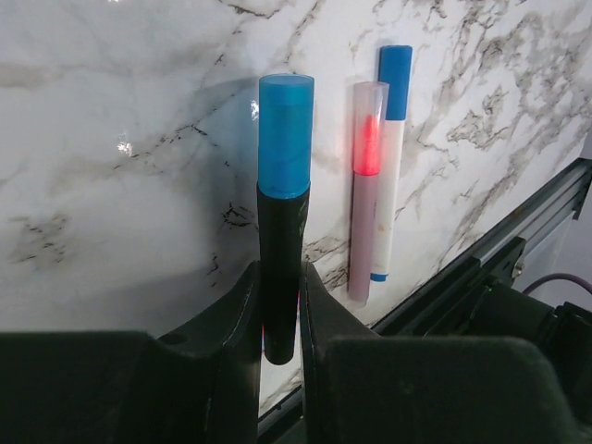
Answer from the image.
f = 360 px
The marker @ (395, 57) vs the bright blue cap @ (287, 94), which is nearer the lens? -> The bright blue cap is closest.
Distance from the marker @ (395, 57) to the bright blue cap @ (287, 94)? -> About 8.1 cm, straight-line.
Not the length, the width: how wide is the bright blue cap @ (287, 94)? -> Close to 1.5 cm.
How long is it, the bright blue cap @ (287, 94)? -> I'd put the bright blue cap @ (287, 94) at 3.4 cm.
